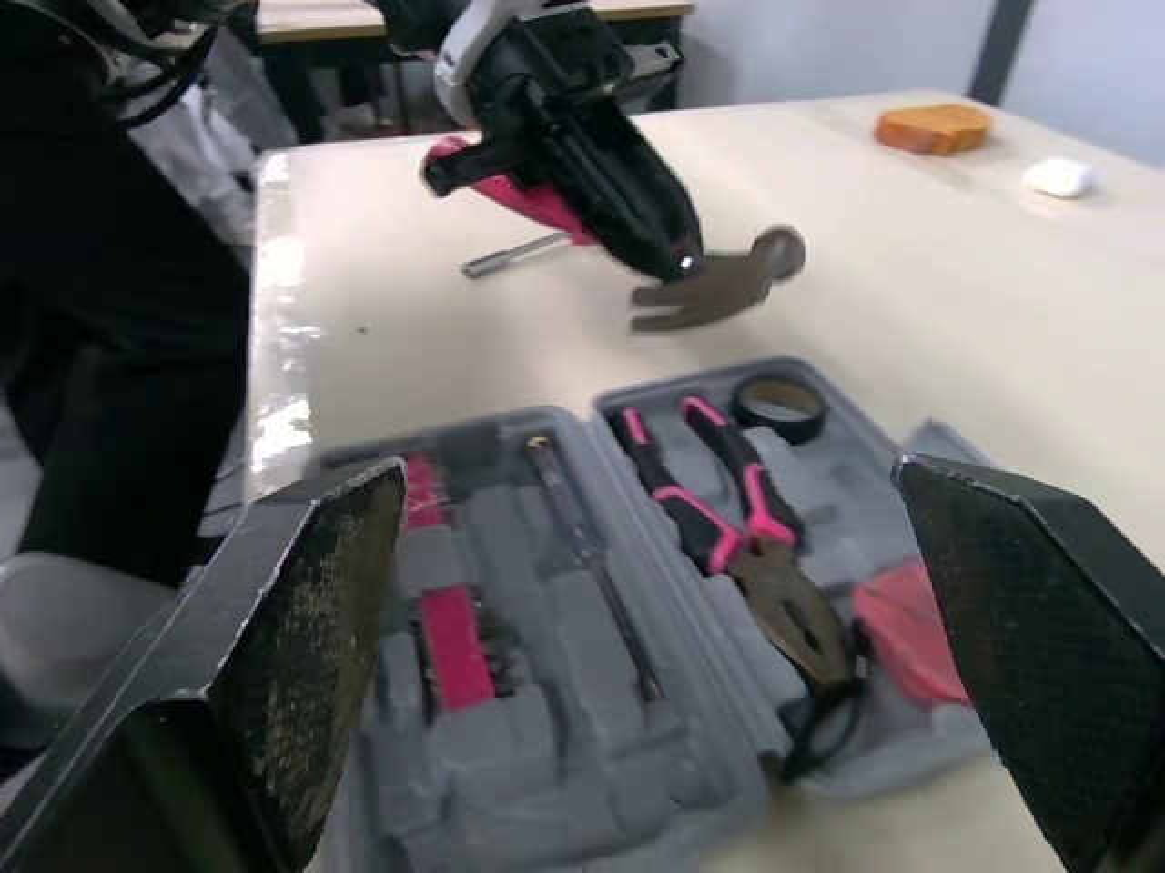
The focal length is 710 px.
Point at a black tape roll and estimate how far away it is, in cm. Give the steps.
Pixel: (774, 401)
Edges: (735, 389), (823, 423)
Size in the image = sqrt((823 - 735)^2 + (423 - 389)^2) = 94 px
Actual size: about 4.3 cm
Distance = focal length * actual size / size in the image = 710 * 4.3 / 94 = 32.5 cm
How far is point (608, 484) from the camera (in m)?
0.290
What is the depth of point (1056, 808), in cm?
6.8
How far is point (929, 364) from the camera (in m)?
0.377
